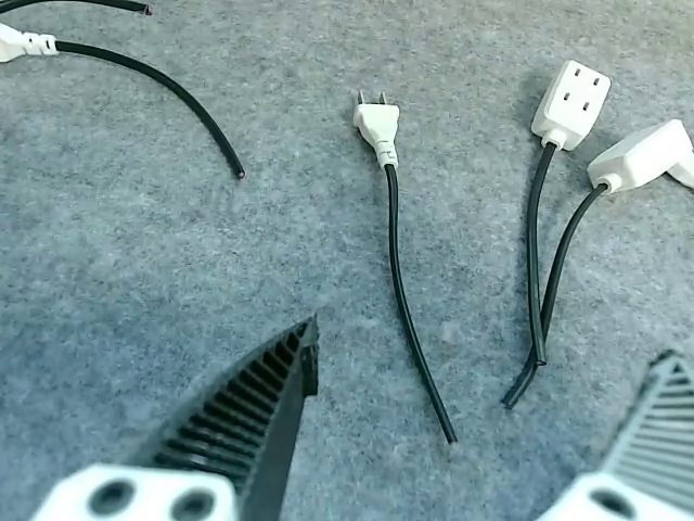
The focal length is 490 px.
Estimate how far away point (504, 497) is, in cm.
17.7
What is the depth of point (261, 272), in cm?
21.8
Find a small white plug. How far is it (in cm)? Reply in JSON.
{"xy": [374, 119], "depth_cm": 24.1}
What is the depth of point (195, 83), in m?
0.262
